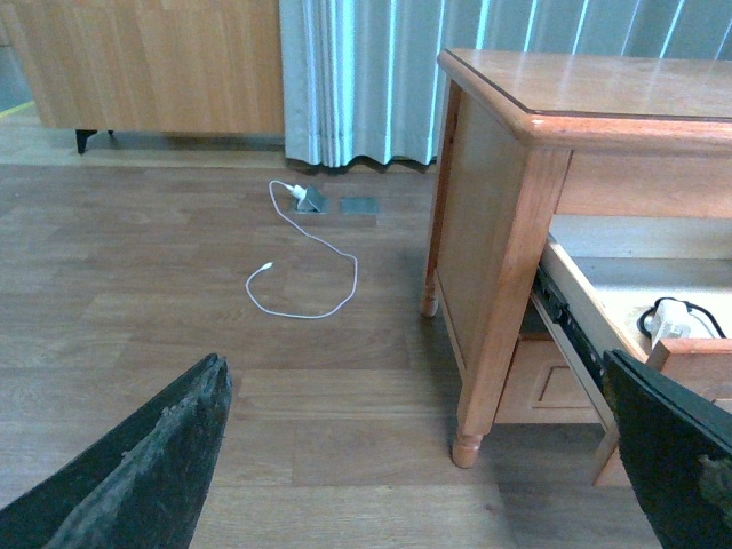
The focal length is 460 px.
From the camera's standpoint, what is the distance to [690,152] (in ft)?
1.26

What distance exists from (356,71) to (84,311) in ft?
3.86

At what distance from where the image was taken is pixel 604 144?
372 millimetres

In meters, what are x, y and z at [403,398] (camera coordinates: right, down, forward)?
(0.064, 0.201, 0.786)

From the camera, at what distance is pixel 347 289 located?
1.06 metres

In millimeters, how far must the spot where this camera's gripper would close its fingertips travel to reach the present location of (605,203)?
390

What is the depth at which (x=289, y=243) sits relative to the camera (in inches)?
49.08

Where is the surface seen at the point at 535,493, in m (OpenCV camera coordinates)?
(0.240, 0.299, 0.640)

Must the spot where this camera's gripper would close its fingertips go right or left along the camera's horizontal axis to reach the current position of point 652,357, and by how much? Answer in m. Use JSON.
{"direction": "right", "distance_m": 0.172}

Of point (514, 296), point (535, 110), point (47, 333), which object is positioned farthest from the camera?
point (47, 333)

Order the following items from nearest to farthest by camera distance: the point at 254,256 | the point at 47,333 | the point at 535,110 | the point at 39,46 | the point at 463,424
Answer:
1. the point at 535,110
2. the point at 463,424
3. the point at 47,333
4. the point at 254,256
5. the point at 39,46

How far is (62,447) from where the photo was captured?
0.69 metres

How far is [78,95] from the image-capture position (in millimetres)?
1557

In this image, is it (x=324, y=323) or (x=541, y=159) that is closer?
(x=541, y=159)

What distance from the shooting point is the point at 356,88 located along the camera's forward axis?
5.393 ft

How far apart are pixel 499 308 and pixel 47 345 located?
85.7 cm

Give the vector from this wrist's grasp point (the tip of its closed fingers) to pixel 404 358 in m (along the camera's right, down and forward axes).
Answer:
(0.063, 0.128, 0.768)

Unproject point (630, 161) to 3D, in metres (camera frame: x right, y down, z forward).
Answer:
(0.231, -0.104, 0.394)

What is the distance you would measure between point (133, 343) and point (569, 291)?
80.3 cm

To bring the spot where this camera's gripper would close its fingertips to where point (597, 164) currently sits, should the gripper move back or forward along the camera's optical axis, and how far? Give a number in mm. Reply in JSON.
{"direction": "forward", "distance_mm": 293}

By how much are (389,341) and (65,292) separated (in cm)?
74.0

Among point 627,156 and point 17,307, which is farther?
point 17,307

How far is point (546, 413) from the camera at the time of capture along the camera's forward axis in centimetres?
59.0

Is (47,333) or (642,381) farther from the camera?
(47,333)

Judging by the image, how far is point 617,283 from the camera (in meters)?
0.53

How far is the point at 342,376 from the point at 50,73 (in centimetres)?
150.0

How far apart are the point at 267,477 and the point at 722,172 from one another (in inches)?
25.44
